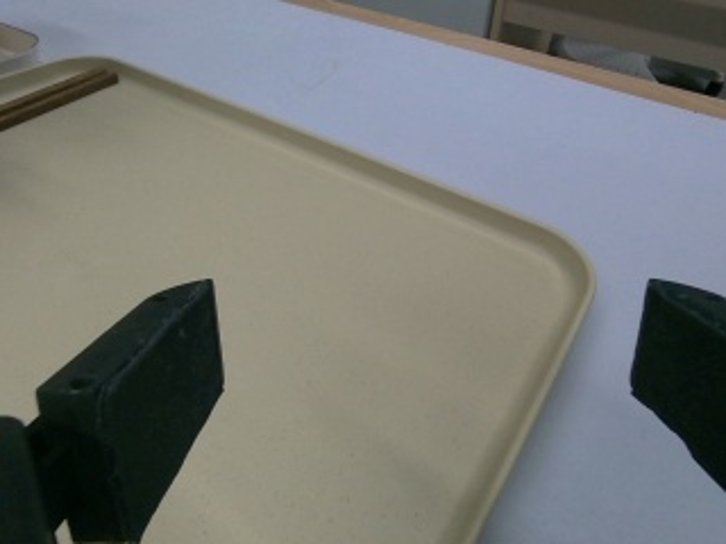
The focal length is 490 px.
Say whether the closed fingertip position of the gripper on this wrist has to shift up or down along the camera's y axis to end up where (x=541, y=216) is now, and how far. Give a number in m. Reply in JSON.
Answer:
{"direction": "up", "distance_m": 0.035}

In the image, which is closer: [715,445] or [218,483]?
[715,445]

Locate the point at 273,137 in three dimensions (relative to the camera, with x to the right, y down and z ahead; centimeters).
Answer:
(-5.2, -8.0, 29.3)

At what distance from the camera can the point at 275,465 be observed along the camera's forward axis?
0.511 feet

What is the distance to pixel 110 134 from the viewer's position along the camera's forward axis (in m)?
0.300

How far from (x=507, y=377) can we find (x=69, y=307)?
17.4cm

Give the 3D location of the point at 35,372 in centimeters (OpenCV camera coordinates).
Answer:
(-11.7, 3.6, 18.1)

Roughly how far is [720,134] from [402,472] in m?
0.315

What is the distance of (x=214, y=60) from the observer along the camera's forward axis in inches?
15.37

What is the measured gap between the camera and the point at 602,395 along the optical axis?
17.5 cm

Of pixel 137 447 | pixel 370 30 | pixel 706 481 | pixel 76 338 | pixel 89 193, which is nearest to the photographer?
pixel 137 447

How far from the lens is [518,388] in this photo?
6.87 inches

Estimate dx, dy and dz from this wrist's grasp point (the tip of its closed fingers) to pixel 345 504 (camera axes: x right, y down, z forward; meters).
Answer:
(-0.019, 0.063, 0.035)

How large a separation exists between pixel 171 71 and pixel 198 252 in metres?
0.214

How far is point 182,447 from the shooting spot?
7.9 cm

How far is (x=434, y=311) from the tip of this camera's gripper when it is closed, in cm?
9.1

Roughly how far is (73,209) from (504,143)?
0.241 meters

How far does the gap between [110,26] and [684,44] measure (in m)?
1.284

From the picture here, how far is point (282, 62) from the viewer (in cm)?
38.8

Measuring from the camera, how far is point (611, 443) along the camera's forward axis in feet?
0.530

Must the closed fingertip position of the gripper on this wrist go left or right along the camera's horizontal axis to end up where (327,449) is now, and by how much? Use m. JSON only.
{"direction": "left", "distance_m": 0.025}

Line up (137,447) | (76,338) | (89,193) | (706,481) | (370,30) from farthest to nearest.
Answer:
(370,30)
(89,193)
(76,338)
(706,481)
(137,447)

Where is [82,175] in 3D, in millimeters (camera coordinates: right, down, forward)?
(-149, -52, 269)

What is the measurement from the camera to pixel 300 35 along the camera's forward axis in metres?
0.432

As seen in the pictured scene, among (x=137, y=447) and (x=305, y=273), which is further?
(x=305, y=273)

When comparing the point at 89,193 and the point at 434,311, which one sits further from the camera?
the point at 89,193

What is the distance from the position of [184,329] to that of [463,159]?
0.238 metres
